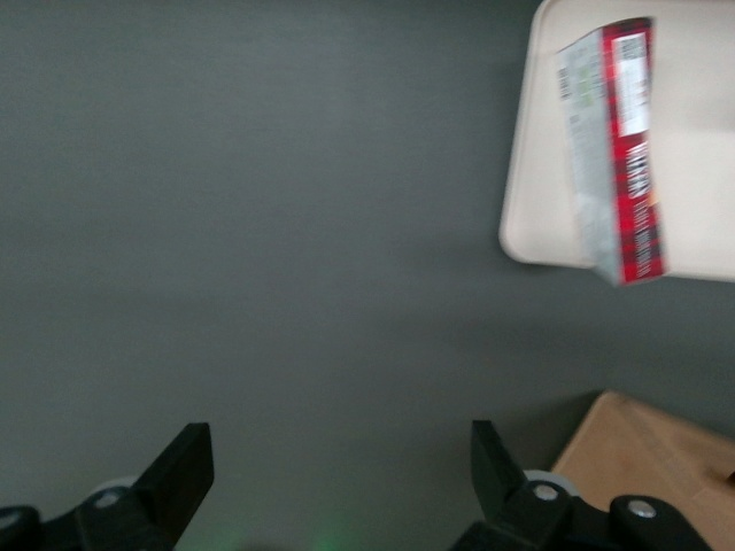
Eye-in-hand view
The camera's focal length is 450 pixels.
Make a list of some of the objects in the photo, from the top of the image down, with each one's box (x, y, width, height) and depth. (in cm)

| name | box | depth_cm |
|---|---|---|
| white plastic tray | [501, 0, 234, 280] | 44.2 |
| red and white box | [557, 17, 108, 268] | 33.8 |
| brown wooden box | [552, 391, 183, 160] | 47.0 |

